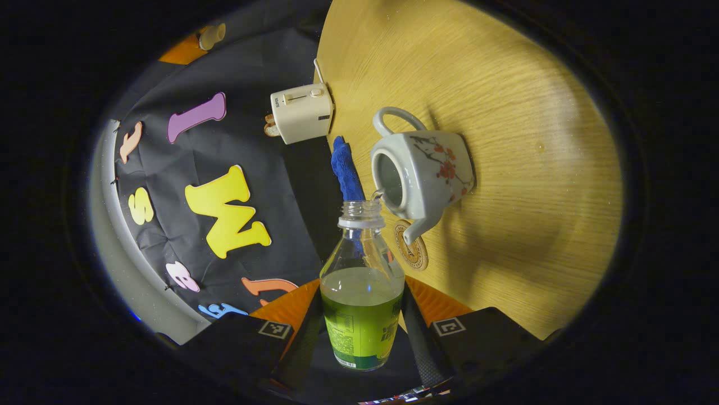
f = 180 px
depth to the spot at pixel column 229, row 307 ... 551mm
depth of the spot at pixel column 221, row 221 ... 488mm
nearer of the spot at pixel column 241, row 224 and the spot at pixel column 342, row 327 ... The spot at pixel column 342, row 327
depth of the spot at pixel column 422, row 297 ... 93mm
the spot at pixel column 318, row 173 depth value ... 570mm
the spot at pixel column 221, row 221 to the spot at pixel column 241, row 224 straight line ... 86mm
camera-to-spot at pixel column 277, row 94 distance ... 309mm
